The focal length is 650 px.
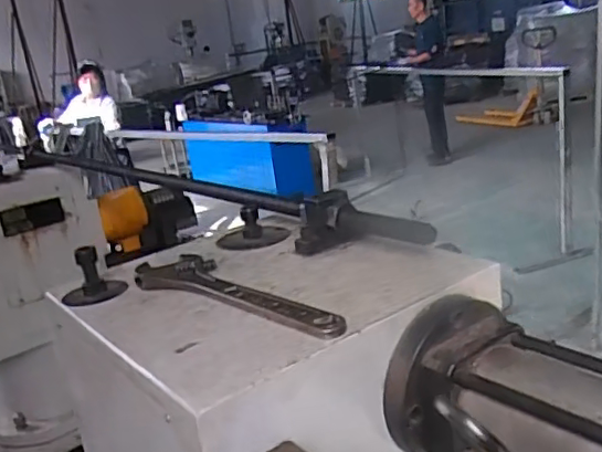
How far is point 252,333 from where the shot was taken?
1.819 ft

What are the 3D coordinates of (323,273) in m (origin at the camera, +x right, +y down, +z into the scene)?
(0.023, 0.049, 0.672)

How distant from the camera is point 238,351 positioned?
52.4 centimetres

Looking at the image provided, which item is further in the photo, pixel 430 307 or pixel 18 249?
pixel 18 249

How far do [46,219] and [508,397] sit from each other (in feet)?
4.288

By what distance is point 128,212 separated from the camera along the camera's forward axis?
5.435 ft

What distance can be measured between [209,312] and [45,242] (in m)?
1.072

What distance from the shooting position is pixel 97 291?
710 millimetres

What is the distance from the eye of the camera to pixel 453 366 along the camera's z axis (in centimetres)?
53.5

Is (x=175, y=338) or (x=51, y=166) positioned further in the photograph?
(x=51, y=166)

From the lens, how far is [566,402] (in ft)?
1.551

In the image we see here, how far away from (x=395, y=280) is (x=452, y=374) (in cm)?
12.0

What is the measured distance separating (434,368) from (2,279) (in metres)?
1.251

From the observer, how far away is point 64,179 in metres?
1.565

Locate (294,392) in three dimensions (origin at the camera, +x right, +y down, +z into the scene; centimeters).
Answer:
(-0.5, 13.0, 50.0)

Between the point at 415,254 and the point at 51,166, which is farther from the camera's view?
the point at 51,166

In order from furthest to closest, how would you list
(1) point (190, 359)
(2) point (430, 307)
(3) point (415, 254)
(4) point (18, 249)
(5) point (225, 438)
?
(4) point (18, 249) > (3) point (415, 254) > (2) point (430, 307) > (1) point (190, 359) > (5) point (225, 438)

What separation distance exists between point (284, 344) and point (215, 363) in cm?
5.7

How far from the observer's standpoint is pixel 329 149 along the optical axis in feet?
8.518

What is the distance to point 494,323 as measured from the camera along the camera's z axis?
1.930 feet

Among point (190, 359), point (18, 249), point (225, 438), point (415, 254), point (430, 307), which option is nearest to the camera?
point (225, 438)

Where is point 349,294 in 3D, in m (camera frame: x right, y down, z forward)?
(0.046, 0.065, 0.611)

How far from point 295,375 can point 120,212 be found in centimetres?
124.3
